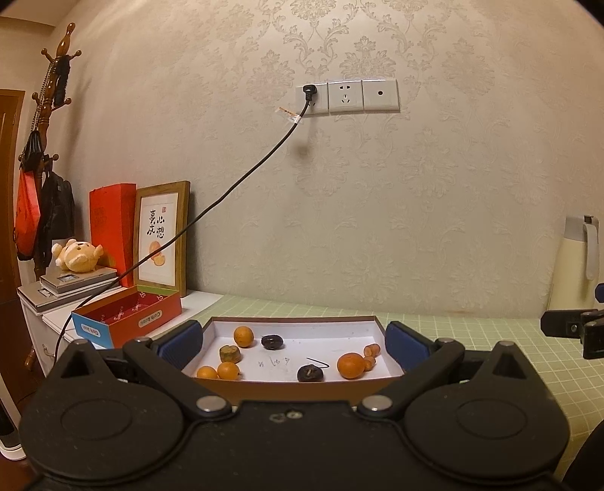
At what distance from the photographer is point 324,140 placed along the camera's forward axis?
652 mm

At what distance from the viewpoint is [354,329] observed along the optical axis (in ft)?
1.754

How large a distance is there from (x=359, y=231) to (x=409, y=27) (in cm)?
57.9

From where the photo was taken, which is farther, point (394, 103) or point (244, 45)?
point (244, 45)

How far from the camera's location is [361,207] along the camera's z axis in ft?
2.146

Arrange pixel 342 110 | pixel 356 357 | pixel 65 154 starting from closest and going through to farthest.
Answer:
pixel 356 357 < pixel 342 110 < pixel 65 154

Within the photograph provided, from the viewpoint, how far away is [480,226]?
0.559 meters

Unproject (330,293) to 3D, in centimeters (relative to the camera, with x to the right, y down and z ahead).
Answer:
(8.7, 9.6, 71.9)

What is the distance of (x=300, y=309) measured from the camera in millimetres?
674

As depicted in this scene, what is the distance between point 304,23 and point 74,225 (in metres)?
1.381

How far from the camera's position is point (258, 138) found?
70.8cm

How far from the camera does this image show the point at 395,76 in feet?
1.826

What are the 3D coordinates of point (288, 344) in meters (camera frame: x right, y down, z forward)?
(-0.017, 0.169, 0.523)

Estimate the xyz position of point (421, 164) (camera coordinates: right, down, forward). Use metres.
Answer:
(0.291, -0.214, 0.584)

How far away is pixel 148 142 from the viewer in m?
0.852

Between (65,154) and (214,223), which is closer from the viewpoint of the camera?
(214,223)

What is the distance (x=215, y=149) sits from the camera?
76.0 centimetres

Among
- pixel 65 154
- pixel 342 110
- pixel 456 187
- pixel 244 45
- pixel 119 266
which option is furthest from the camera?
pixel 65 154

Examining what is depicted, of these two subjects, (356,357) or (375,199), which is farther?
(375,199)

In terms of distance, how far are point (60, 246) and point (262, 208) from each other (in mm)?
804

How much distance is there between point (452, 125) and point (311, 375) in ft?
2.007

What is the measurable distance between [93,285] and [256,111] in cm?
75.9

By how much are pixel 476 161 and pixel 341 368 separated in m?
0.545
